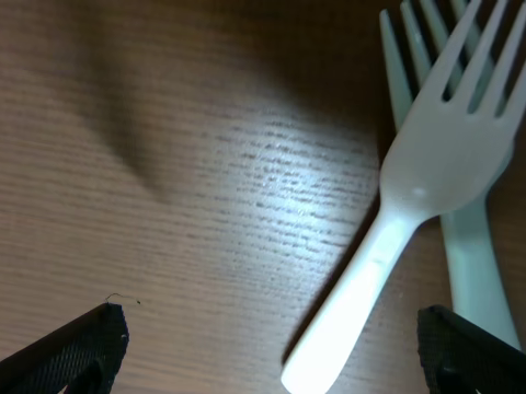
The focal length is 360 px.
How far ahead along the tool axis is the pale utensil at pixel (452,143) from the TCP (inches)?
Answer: 0.5 inches
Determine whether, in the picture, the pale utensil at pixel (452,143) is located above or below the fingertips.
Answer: above
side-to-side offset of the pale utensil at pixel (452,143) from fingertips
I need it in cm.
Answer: 4.6 centimetres to the right
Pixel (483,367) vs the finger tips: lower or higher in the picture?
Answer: lower
